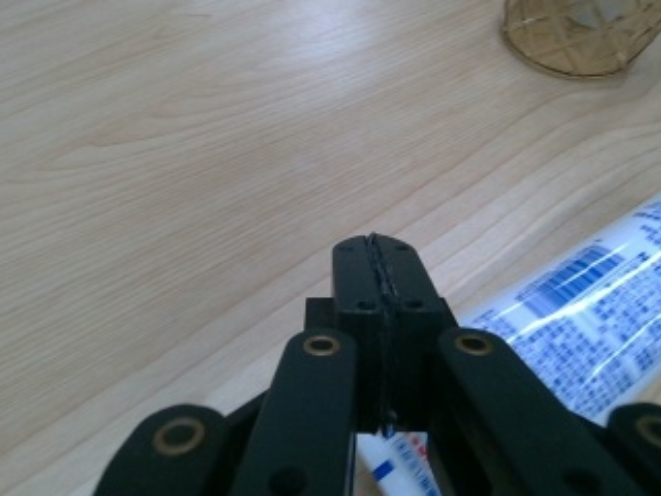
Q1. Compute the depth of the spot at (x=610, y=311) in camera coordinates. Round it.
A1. The spot at (x=610, y=311) sits about 5 in away.

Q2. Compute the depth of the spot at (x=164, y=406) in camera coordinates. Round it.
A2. The spot at (x=164, y=406) sits about 6 in away.

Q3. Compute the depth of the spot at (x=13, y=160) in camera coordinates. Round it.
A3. The spot at (x=13, y=160) sits about 8 in away.

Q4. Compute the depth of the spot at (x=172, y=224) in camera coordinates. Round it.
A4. The spot at (x=172, y=224) sits about 7 in away.

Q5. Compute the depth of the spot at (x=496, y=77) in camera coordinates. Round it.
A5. The spot at (x=496, y=77) sits about 9 in away.

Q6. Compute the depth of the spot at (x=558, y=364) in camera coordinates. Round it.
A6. The spot at (x=558, y=364) sits about 5 in away.

